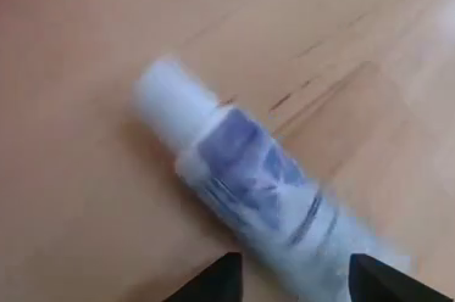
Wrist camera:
From the end effector fingertips to the small white-blue toothpaste tube it is 1.3 cm.
